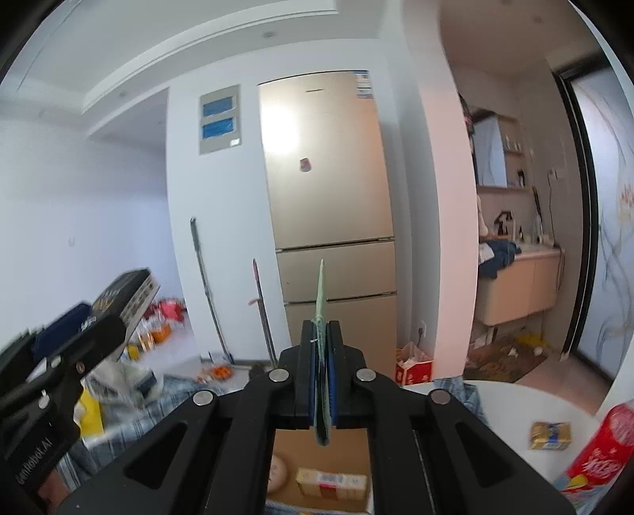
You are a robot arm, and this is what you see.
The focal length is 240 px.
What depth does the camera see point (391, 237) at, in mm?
1014 mm
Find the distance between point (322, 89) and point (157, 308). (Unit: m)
2.834 m
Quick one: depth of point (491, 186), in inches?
52.1 in
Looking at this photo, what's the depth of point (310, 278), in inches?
42.4 in
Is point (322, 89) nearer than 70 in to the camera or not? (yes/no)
yes
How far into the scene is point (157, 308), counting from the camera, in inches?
97.0 in
